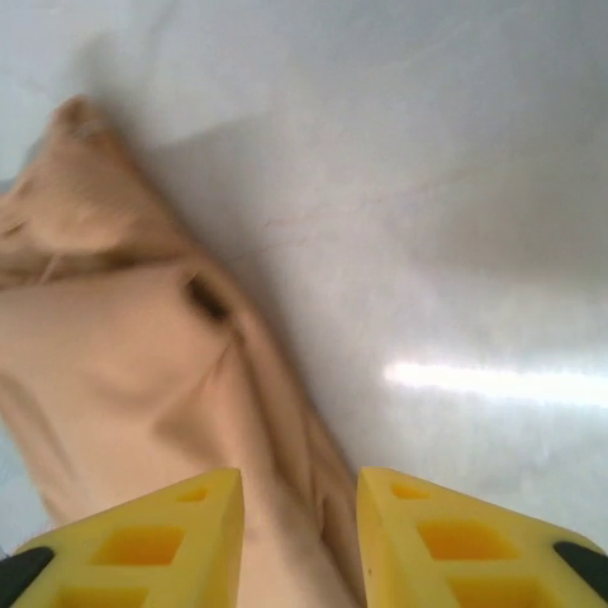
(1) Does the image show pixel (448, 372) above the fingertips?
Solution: yes
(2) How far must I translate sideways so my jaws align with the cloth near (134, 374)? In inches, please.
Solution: 1.9 left
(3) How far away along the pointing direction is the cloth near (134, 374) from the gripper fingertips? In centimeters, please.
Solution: 5.4
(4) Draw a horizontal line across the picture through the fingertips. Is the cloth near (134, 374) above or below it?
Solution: above
